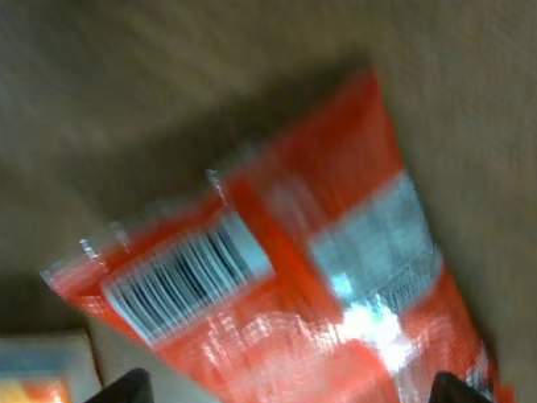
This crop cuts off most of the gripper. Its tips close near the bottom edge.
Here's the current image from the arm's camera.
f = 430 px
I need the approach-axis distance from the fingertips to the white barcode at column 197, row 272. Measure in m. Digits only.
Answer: 0.034
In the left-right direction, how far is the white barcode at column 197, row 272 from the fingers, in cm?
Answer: left: 2.6
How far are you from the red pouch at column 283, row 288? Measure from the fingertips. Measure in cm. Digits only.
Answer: 3.7
